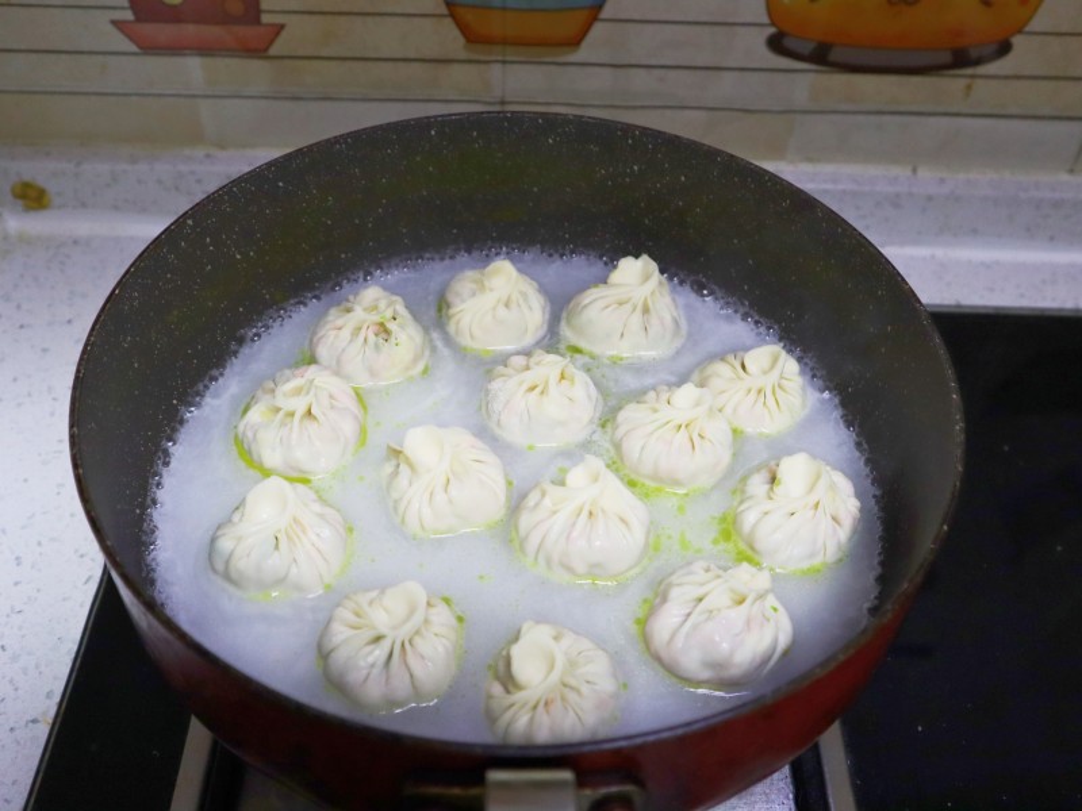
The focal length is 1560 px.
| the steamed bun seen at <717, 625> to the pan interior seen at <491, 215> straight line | 23.0 cm |
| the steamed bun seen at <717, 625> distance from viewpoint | 52.8 cm |
